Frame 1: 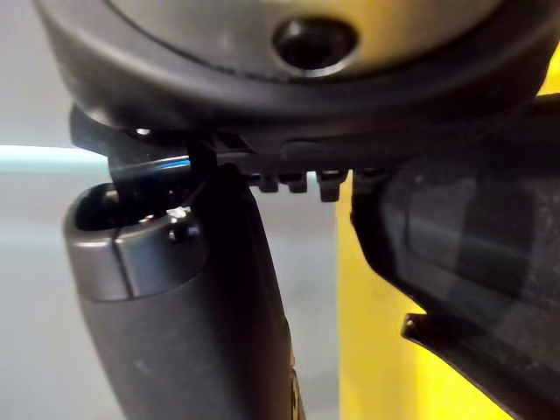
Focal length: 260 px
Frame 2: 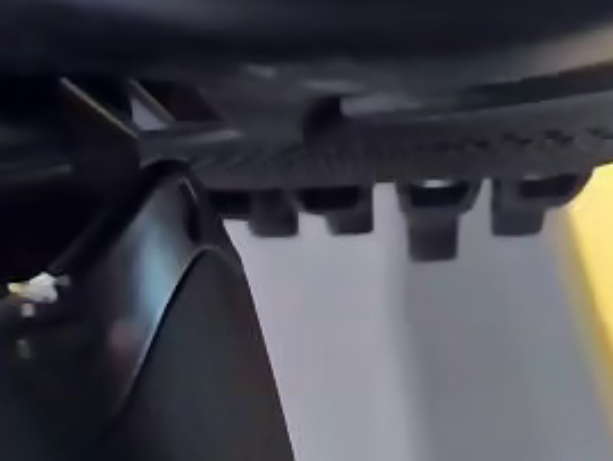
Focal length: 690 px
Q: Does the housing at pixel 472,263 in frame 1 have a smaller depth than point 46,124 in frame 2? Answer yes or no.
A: no
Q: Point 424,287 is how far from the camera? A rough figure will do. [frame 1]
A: 14 centimetres
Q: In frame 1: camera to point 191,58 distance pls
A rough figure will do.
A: 5 centimetres
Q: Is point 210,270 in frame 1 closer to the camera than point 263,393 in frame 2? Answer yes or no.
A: yes
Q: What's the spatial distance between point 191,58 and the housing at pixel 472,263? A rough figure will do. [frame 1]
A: 14 centimetres
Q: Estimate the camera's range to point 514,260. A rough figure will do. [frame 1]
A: 11 centimetres
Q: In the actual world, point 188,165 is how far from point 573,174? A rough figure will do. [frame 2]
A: 5 centimetres
